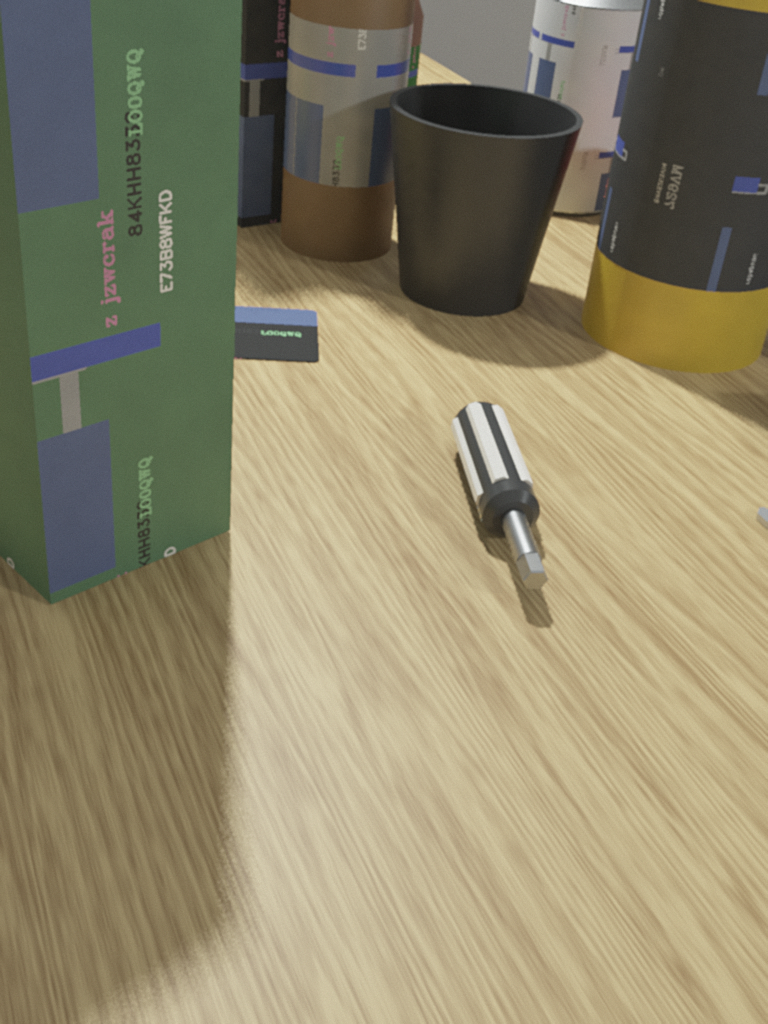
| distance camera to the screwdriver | 40.6 cm |
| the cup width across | 7.5 cm |
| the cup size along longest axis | 11.7 cm |
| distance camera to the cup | 52.7 cm |
